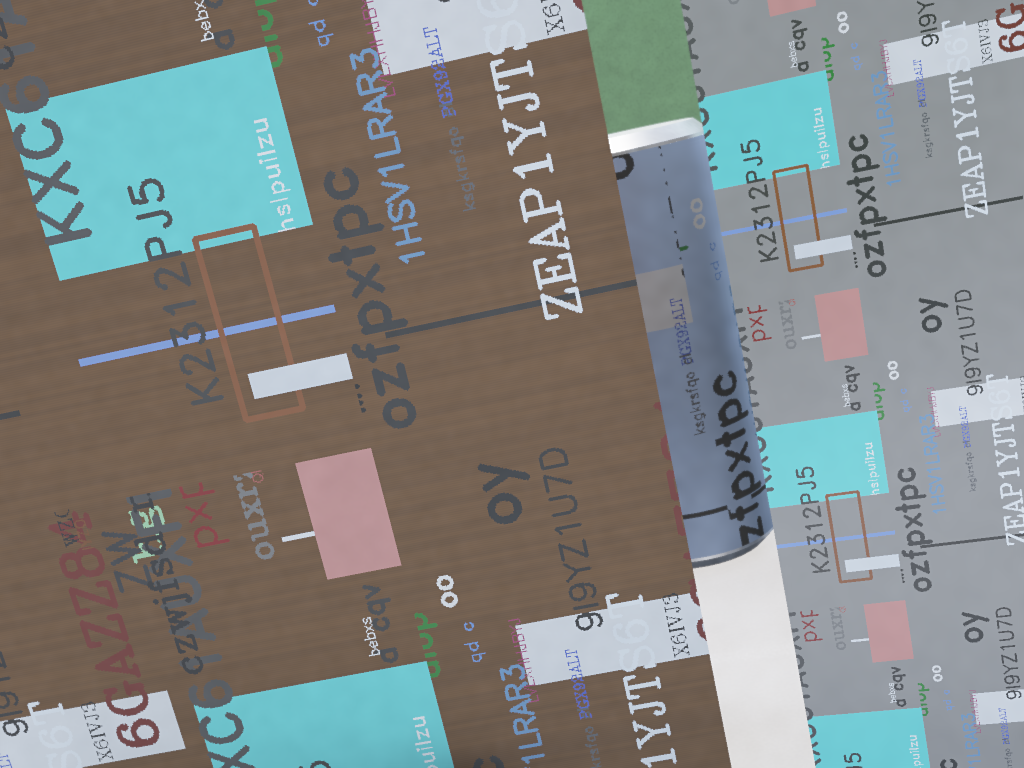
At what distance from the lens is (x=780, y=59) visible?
168 mm

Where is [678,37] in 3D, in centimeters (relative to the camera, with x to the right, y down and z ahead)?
(55.2, -114.9, 364.0)

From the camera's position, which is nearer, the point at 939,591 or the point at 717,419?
the point at 939,591

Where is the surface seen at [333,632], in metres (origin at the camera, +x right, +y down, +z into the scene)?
(-0.034, 0.048, 0.210)

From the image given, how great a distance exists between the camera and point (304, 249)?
0.633ft

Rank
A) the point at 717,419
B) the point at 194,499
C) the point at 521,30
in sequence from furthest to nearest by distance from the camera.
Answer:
the point at 717,419, the point at 194,499, the point at 521,30

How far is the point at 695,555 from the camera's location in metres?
0.337

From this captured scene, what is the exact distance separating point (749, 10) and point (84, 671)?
0.171 m

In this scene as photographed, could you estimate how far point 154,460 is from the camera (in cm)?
20.3

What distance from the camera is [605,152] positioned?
0.613ft

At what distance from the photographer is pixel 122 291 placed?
196 millimetres

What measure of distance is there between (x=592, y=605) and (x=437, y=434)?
44mm

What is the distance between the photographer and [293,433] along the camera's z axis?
201 mm

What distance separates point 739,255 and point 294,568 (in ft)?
0.329

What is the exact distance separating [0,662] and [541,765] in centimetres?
10.8

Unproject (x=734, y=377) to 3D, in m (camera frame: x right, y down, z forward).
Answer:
(0.067, -0.002, 0.331)

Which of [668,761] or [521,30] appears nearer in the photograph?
[521,30]

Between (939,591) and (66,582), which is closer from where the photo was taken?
(939,591)

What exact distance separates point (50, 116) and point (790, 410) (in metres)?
0.136

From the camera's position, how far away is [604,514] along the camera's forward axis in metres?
0.202

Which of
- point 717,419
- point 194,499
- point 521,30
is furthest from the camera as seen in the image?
point 717,419

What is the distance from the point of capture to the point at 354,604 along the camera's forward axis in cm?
20.9

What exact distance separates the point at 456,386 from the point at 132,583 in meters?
0.074
